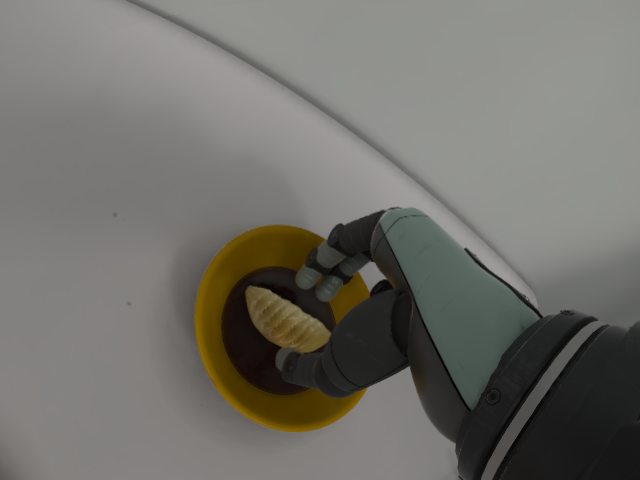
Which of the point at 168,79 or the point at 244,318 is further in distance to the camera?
the point at 168,79

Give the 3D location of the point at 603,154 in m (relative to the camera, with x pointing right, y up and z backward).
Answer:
(0.446, 0.135, -0.324)

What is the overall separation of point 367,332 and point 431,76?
34.1 centimetres

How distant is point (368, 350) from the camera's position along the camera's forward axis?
0.097 metres

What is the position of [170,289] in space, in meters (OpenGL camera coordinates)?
(-0.103, -0.034, -0.192)

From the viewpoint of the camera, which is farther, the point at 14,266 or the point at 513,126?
the point at 513,126

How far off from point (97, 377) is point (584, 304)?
1.142 m

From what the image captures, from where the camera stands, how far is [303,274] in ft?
0.650

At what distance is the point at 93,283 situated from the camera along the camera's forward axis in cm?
16.0

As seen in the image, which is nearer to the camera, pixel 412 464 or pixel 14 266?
pixel 14 266

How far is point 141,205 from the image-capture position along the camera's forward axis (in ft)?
0.656

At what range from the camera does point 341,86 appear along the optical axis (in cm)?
35.6

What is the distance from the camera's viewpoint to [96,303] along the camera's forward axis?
0.157 m

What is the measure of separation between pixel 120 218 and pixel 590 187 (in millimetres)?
646

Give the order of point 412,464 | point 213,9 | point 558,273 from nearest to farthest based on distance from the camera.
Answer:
point 412,464 < point 213,9 < point 558,273

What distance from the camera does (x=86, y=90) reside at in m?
0.195

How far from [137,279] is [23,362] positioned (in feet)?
0.327

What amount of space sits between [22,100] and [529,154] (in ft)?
1.990

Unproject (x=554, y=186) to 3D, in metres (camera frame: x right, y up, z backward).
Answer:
(0.393, 0.090, -0.405)

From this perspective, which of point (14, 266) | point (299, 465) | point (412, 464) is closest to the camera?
point (14, 266)

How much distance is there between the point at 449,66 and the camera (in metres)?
0.303

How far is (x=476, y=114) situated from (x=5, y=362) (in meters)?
0.523

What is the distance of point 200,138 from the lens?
0.832ft
